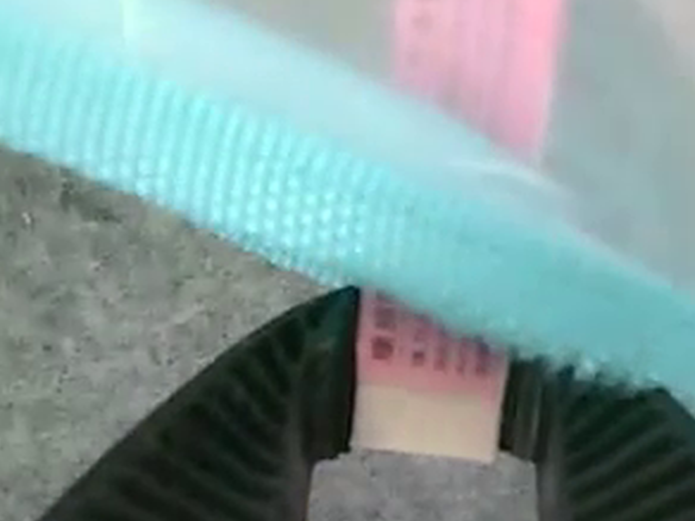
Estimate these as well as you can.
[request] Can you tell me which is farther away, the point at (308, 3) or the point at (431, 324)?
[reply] Probably the point at (308, 3).
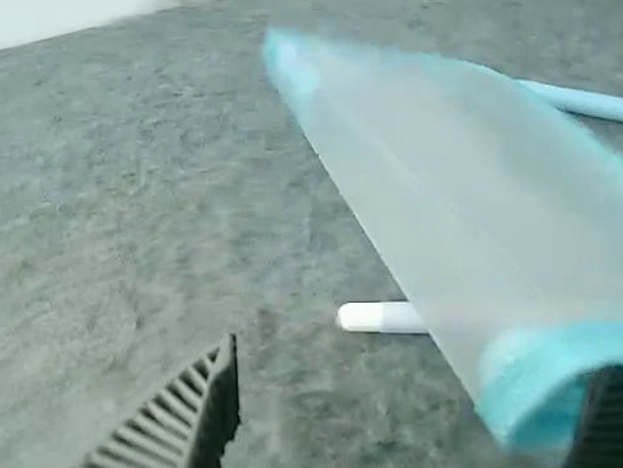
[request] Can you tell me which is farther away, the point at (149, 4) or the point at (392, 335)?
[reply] Probably the point at (149, 4).
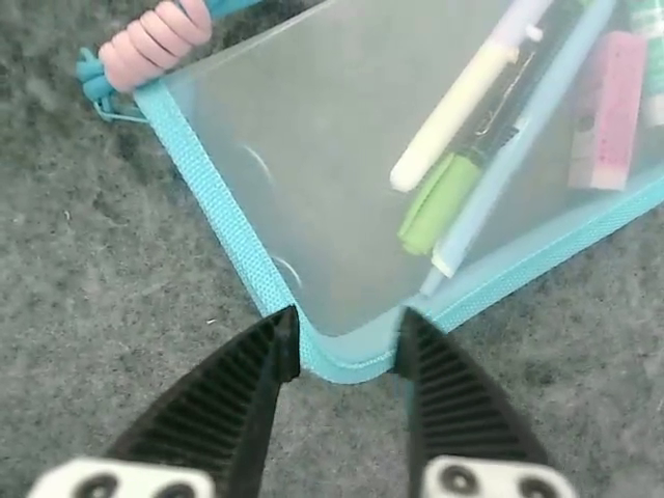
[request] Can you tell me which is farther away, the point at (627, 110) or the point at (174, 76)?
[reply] Probably the point at (627, 110).
